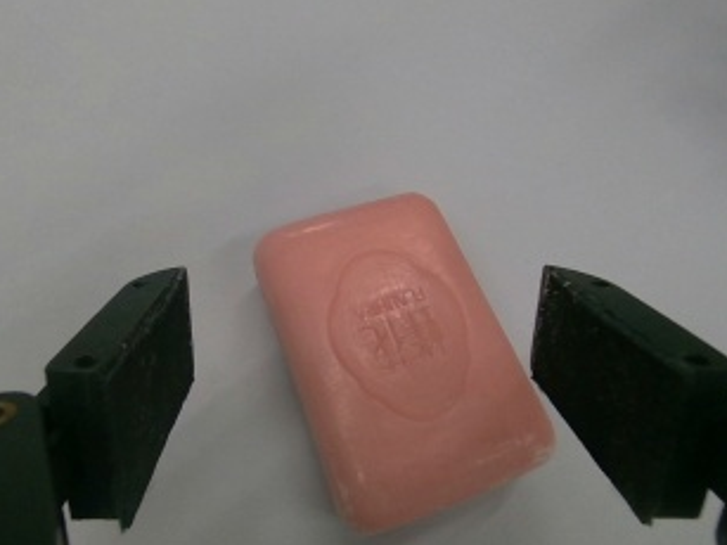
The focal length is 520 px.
- depth to the pink soap bar seen at (401,356): 12.2 cm
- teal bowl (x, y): can't see any teal bowl
